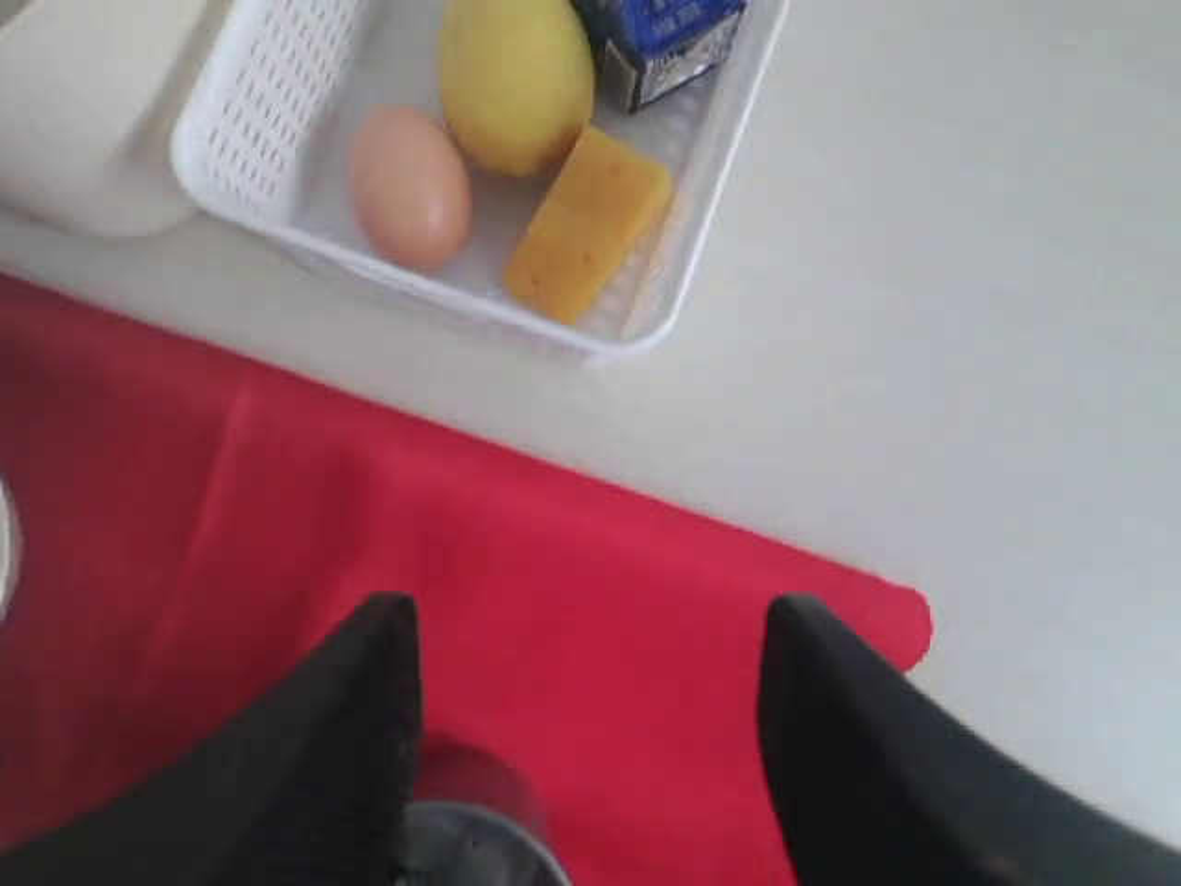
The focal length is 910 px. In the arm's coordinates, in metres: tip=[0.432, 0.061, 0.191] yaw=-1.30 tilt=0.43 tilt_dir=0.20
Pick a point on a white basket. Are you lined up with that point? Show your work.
White basket: at (298, 69)
Where the gripper would land: (560, 542)
Offset right in the picture: about -0.090 m
Offset up in the picture: about 0.155 m
Picture right, in the arm's axes = (cos(yaw), sin(yaw)) = (cos(-1.30), sin(-1.30)) = (0.267, -0.964)
Picture up, in the arm's axes = (-sin(yaw), cos(yaw)) = (0.964, 0.267)
Move = offset right * picture right + offset up * picture up = -0.090 * (0.267, -0.964) + 0.155 * (0.964, 0.267) = (0.125, 0.128) m
Goal = tip + move = (0.432, 0.061) + (0.125, 0.128) = (0.557, 0.189) m
Length of the move = sqrt(0.125^2 + 0.128^2) = 0.179 m
Lined up (within 0.02 m)? 0.179 >= 0.02, so no
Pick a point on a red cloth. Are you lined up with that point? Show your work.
Red cloth: at (214, 502)
Where the gripper would land: (560, 542)
Offset right in the picture: about -0.119 m
Offset up in the picture: about 0.012 m
Picture right, in the arm's axes = (cos(yaw), sin(yaw)) = (cos(-1.30), sin(-1.30)) = (0.267, -0.964)
Picture up, in the arm's axes = (-sin(yaw), cos(yaw)) = (0.964, 0.267)
Move = offset right * picture right + offset up * picture up = -0.119 * (0.267, -0.964) + 0.012 * (0.964, 0.267) = (-0.020, 0.118) m
Goal = tip + move = (0.432, 0.061) + (-0.020, 0.118) = (0.412, 0.179) m
Length of the move = sqrt((-0.020)^2 + 0.118^2) = 0.120 m
Lined up (within 0.02 m)? 0.120 >= 0.02, so no
